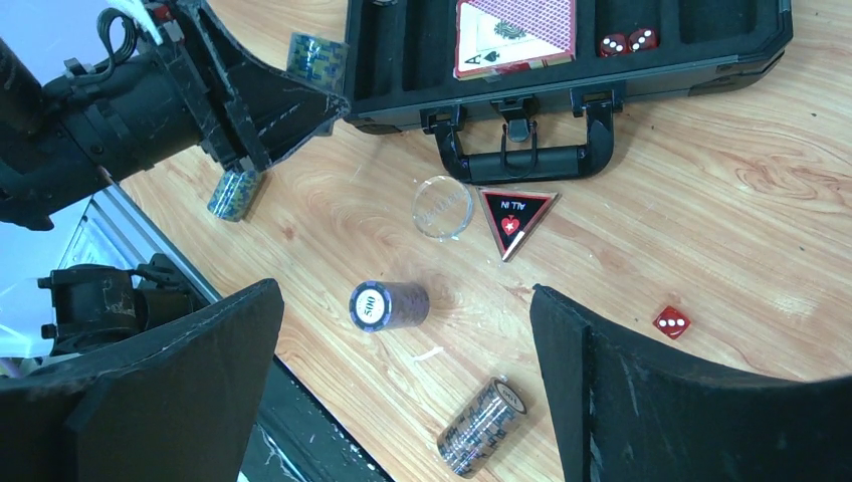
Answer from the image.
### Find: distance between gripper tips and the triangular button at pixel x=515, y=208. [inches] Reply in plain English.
Straight-line range from the fingertips to the triangular button at pixel x=515, y=208: 9.0 in.

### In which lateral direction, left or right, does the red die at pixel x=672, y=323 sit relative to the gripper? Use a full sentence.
Measured against the claw, the red die at pixel x=672, y=323 lies right.

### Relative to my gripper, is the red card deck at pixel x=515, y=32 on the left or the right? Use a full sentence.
To center on the red card deck at pixel x=515, y=32, the arm must translate right.

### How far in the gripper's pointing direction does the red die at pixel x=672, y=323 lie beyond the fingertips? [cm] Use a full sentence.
The approach-axis offset between the TCP and the red die at pixel x=672, y=323 is 6.0 cm.

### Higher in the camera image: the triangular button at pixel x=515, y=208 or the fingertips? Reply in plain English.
The triangular button at pixel x=515, y=208 is higher in the camera image.

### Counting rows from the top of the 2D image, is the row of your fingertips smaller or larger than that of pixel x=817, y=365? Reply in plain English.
The row number is smaller for the fingertips.

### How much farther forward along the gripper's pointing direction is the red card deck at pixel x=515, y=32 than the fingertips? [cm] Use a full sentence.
The axial distance from the jaws to the red card deck at pixel x=515, y=32 is 24.0 cm.

